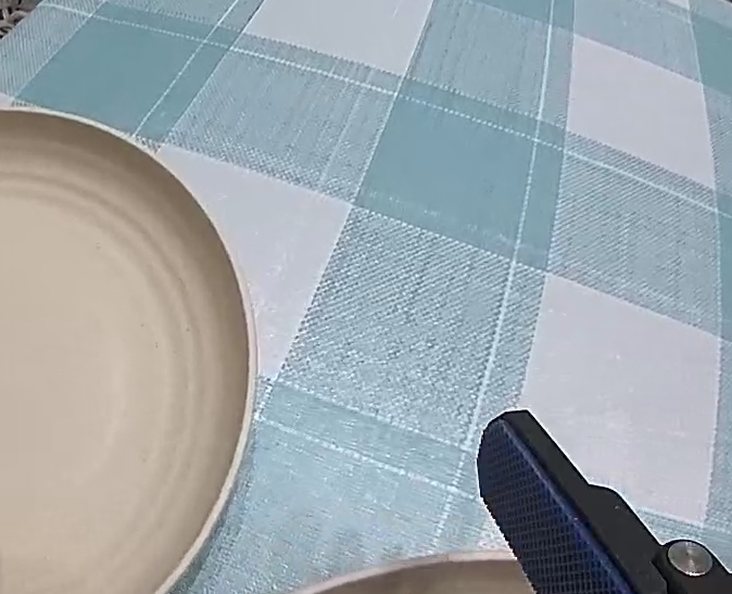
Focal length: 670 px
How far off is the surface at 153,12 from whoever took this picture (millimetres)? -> That's 283 millimetres.
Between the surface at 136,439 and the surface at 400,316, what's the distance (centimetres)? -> The distance is about 9.1 centimetres.
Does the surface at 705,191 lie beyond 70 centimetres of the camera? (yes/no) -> no
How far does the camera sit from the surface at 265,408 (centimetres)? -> It's roughly 19.5 centimetres from the lens.
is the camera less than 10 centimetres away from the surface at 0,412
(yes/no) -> no
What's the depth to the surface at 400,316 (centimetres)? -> I'd say 21.6 centimetres.
